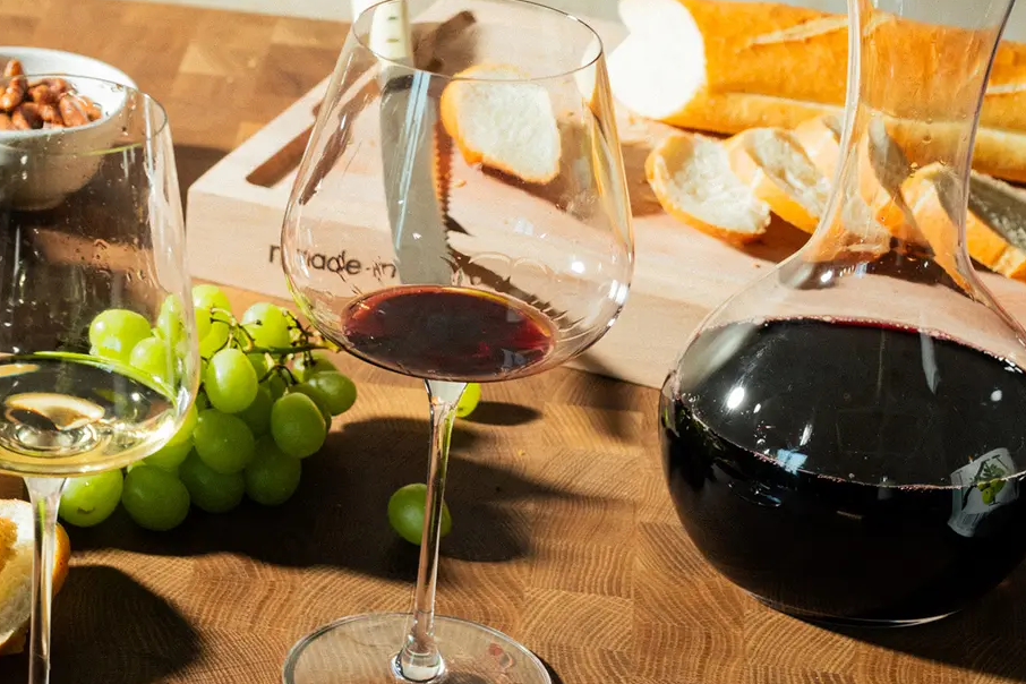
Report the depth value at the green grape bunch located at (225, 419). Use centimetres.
83.0cm
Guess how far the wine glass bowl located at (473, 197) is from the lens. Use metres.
0.681m
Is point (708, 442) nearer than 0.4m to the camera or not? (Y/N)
N
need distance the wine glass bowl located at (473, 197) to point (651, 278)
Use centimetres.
29.8cm
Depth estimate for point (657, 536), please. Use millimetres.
851mm
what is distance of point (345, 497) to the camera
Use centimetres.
85.9cm
